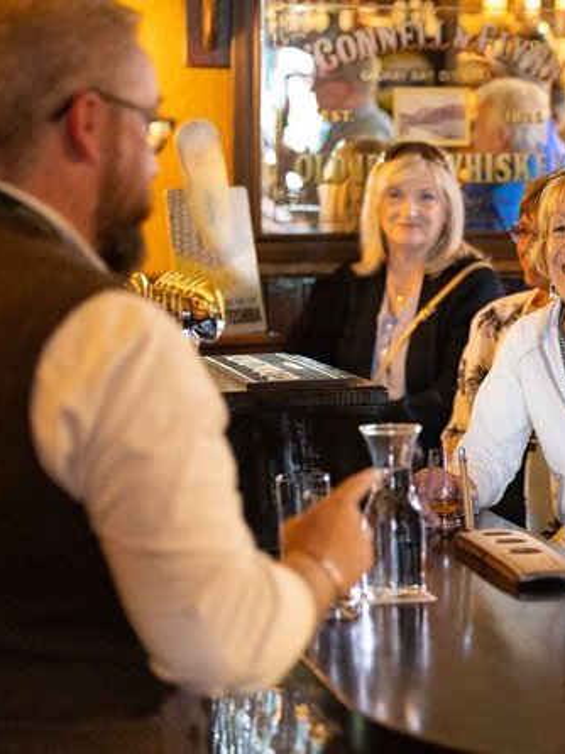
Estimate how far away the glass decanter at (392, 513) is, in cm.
270.7
